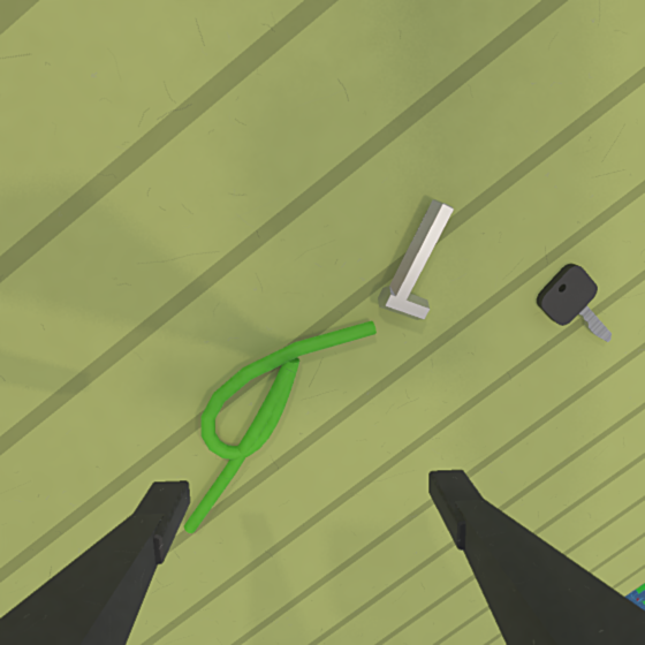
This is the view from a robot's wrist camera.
From where the picture was taken, pixel (340, 589) is about 0.252m away.
The z-distance from the camera to the hex key seen at (414, 264) is 0.164m.
Checking pixel (218, 229) against pixel (615, 187), the farther from the camera turns out to be pixel (615, 187).
Of the pair pixel (525, 285) and pixel (245, 47), the one farther out is pixel (525, 285).
